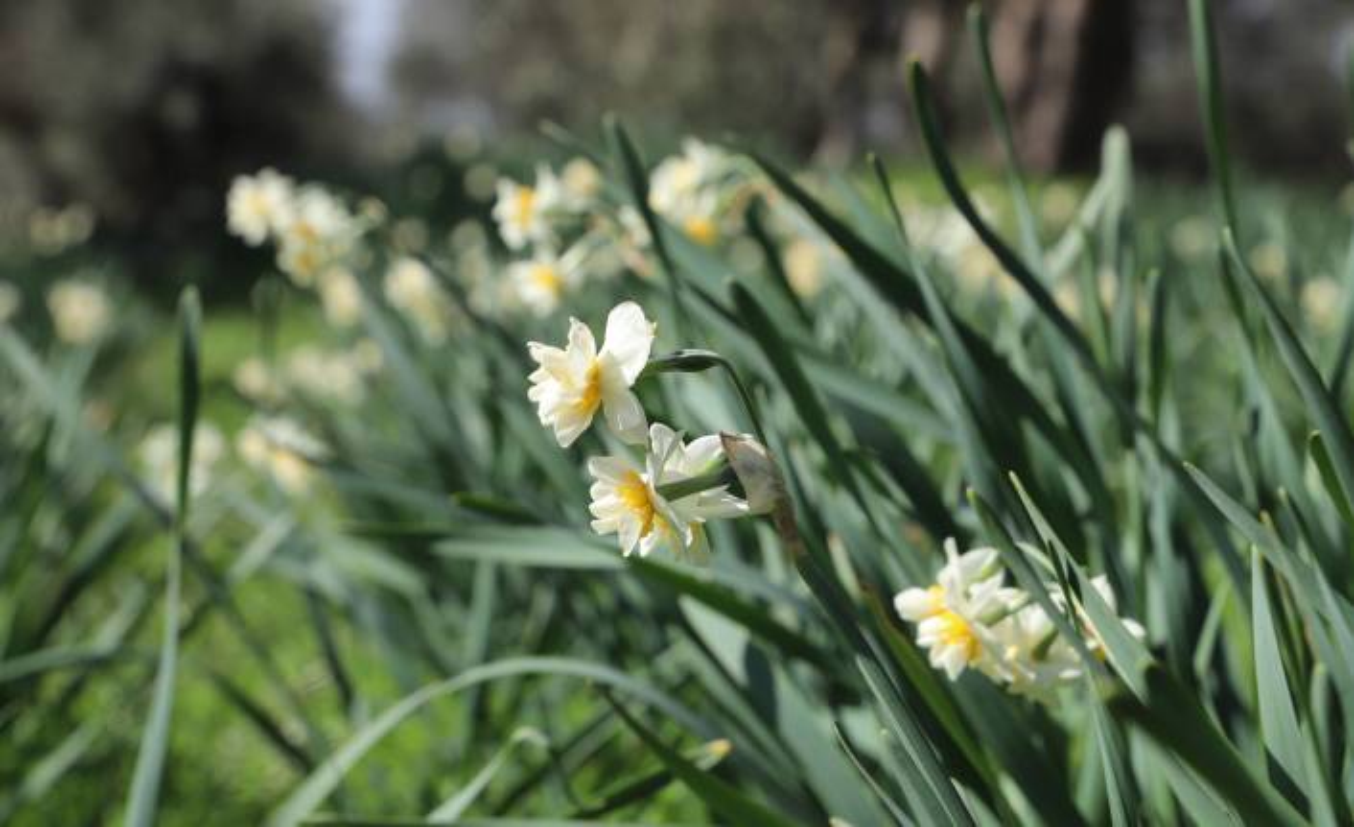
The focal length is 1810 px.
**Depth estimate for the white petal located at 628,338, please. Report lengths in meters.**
The depth is 0.440m.

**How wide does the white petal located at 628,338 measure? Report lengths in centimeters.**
Maybe 1.2cm.

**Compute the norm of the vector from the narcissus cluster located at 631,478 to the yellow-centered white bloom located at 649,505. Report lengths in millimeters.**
That's roughly 8mm.

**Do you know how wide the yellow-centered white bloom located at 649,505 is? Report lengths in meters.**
Probably around 0.034m.

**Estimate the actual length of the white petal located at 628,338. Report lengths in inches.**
Looks like 0.8in.

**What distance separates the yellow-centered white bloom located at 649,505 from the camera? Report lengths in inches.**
It's about 17.9in away.

